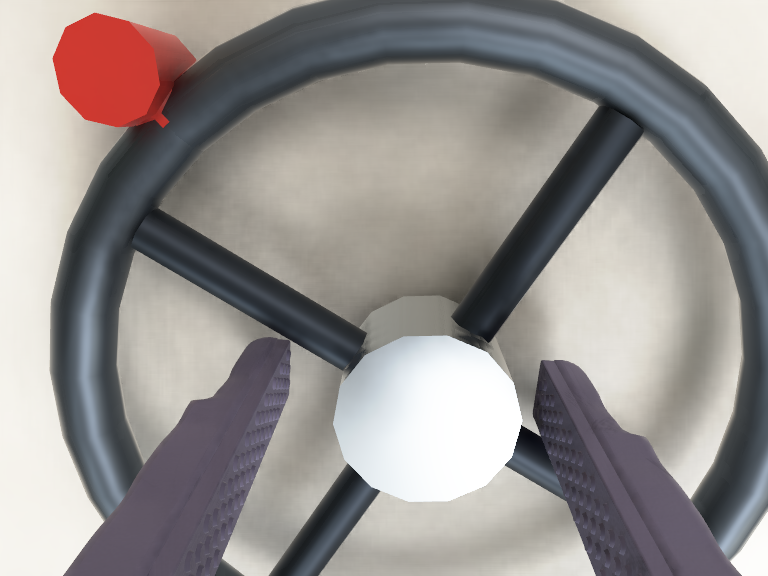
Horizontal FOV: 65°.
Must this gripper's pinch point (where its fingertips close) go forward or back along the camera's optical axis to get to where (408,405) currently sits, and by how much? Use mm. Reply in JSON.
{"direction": "back", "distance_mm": 26}

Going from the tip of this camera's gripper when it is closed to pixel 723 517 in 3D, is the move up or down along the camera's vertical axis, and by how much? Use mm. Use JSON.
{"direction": "down", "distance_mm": 35}

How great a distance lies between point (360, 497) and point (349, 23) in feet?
0.375

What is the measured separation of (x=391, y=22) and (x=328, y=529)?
0.126 m

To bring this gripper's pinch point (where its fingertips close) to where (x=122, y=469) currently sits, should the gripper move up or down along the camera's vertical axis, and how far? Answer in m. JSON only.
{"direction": "down", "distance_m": 0.023}

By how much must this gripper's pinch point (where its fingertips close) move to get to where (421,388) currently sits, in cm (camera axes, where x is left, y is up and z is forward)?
(-0.1, 0.1, -2.7)

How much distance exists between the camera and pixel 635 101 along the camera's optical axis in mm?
128

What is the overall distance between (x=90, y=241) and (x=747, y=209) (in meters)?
0.147

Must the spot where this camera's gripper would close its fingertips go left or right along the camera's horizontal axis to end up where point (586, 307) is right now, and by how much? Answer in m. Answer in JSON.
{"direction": "right", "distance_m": 0.050}

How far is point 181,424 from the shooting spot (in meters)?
0.119

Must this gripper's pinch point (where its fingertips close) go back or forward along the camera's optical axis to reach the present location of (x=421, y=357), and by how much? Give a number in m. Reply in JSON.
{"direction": "back", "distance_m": 0.030}

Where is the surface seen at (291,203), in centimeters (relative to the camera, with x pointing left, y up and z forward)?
(2.5, 2.3, 16.7)

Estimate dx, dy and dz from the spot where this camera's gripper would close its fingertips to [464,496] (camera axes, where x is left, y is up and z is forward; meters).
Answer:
(-0.018, -0.042, 0.026)

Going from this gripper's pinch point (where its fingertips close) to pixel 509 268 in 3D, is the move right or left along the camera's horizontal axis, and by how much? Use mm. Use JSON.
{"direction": "right", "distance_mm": 21}

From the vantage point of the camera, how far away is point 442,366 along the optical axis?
0.137 metres

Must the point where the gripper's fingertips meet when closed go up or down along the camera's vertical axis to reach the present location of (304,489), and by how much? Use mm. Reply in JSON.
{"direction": "down", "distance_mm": 40}

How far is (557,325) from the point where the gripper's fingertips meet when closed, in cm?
4.5

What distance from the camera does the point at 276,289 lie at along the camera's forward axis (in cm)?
14.6

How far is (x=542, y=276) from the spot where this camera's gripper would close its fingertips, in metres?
0.046

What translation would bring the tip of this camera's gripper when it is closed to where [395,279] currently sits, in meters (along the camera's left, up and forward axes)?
(0.005, 0.027, 0.006)
